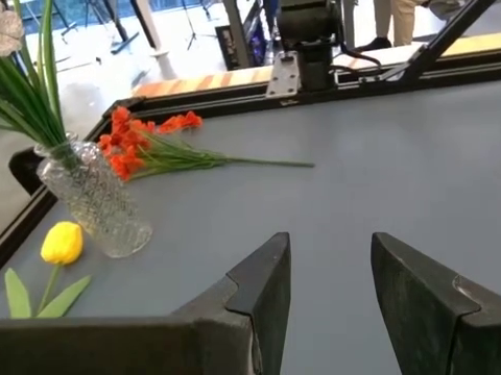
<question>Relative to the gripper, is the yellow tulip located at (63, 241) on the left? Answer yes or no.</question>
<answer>Yes.</answer>
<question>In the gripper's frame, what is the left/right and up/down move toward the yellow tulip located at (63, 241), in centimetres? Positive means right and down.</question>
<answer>[-25.8, 11.3]</answer>
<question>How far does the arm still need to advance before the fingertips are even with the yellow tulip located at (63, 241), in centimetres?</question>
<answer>21.3</answer>
